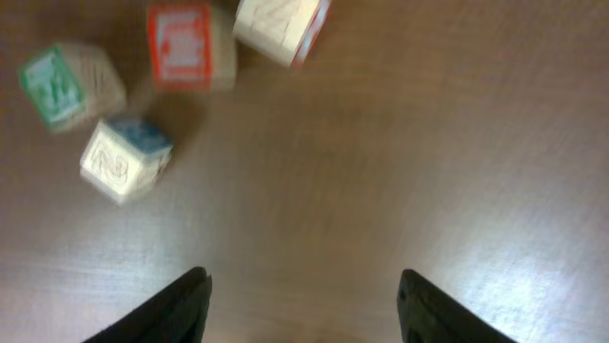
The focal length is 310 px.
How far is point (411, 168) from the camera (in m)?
0.170
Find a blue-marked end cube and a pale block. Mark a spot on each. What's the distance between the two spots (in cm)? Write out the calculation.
Blue-marked end cube: at (138, 131), depth ≈ 17.2 cm
Pale block: at (127, 152), depth ≈ 16.1 cm
Offset across the image ≈ 1.2 cm
Depth offset = 17.2 − 16.1 = 1.1 cm
Total distance = √(offset across the image² + depth offset²) = √(1.2² + 1.1²) = 1.6 cm
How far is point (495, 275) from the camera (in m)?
0.181
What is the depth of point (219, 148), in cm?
18.4
